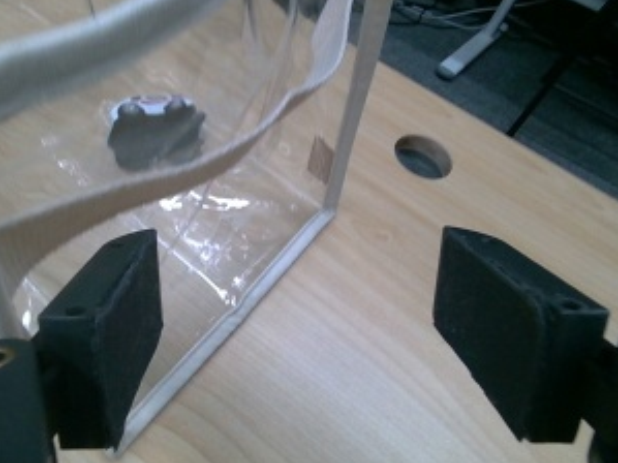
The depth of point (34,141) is 29.9cm.
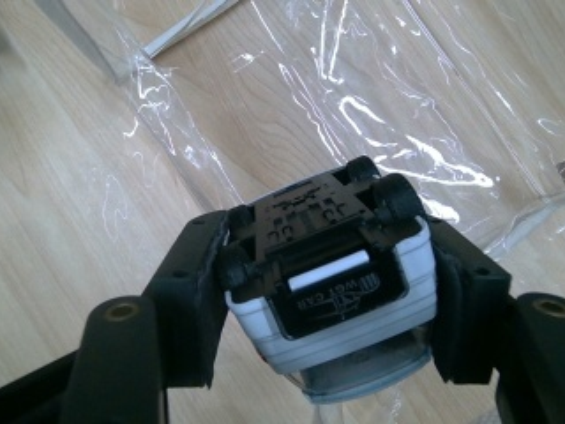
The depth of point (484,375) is 7.4cm.
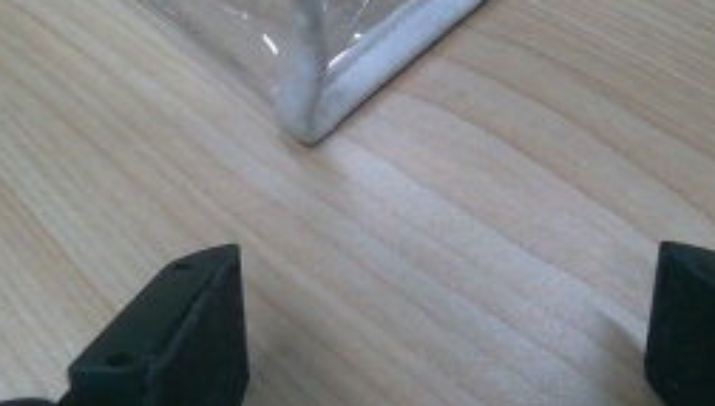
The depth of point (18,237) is 12.2cm.
